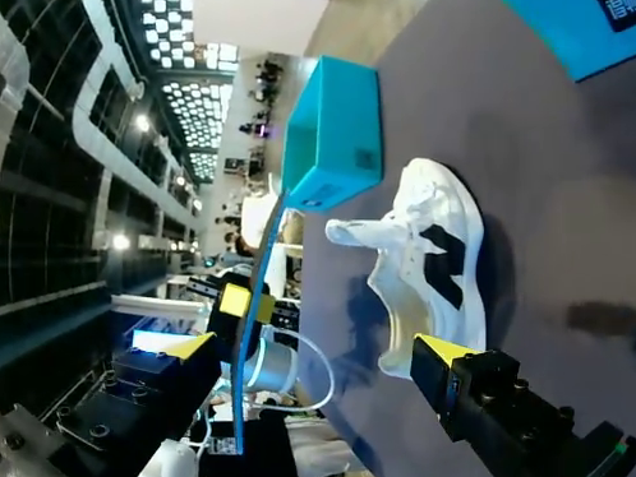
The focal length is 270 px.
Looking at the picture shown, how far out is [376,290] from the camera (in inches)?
12.25

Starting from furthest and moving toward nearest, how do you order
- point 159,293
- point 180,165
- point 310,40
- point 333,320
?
point 180,165
point 159,293
point 310,40
point 333,320

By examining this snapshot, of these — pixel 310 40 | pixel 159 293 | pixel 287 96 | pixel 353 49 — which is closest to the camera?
pixel 353 49

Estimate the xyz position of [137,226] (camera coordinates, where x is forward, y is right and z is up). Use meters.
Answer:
(6.541, -5.248, 0.365)

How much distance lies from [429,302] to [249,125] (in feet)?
24.627

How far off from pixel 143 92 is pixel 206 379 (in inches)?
338.12

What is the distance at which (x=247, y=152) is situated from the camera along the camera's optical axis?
7039mm

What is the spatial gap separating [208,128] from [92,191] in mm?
3906

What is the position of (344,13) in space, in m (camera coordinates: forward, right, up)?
(3.002, 0.401, 3.422)

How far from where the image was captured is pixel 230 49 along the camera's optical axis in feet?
17.137

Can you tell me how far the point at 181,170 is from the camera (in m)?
7.436

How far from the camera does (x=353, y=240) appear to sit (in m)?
0.297

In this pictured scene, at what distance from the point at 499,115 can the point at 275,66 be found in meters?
7.135

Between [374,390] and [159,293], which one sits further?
[159,293]

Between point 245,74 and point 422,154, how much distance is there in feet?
23.751

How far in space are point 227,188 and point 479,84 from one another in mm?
7537

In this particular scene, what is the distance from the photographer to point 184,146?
7337 mm

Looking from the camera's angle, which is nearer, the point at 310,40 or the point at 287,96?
the point at 310,40

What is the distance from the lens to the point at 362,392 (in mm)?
518

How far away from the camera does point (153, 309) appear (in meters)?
5.817

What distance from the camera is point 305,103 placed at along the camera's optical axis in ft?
2.314

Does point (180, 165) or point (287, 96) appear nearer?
point (287, 96)

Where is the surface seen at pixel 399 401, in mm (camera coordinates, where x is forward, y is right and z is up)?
(392, 142, -284)
